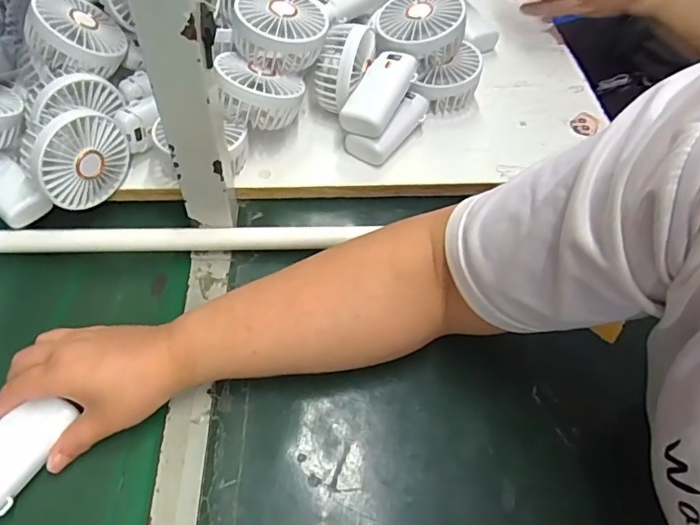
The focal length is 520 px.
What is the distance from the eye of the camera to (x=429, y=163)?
0.52 meters

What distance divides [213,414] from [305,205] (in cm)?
22.0

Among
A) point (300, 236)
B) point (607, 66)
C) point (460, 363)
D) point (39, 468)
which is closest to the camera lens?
point (39, 468)

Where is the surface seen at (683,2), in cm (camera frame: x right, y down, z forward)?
(37.1, -29.2, 61.4)

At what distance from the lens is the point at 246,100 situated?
1.490ft

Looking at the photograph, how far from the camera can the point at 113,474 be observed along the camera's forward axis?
1.195ft

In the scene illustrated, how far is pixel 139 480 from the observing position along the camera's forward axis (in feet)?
1.19

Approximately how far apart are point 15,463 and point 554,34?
0.72 m

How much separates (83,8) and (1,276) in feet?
0.88

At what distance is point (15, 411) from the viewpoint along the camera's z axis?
0.35 m

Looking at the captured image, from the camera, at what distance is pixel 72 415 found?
0.36m

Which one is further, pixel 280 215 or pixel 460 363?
pixel 280 215

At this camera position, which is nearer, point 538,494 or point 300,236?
point 538,494

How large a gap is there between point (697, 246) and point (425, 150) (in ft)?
1.06

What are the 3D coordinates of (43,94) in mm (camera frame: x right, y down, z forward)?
(-271, -148, 435)

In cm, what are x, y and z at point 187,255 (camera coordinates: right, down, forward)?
(-15.0, -0.7, 46.7)

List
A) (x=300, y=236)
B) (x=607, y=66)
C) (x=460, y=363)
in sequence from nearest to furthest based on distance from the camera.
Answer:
(x=460, y=363) → (x=300, y=236) → (x=607, y=66)

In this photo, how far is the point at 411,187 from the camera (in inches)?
20.03

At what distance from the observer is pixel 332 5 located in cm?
51.5

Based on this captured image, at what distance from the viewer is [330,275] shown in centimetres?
37.5

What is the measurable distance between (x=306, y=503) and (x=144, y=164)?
1.136 ft

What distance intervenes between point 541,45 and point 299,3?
33.3 cm

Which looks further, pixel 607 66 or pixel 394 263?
pixel 607 66
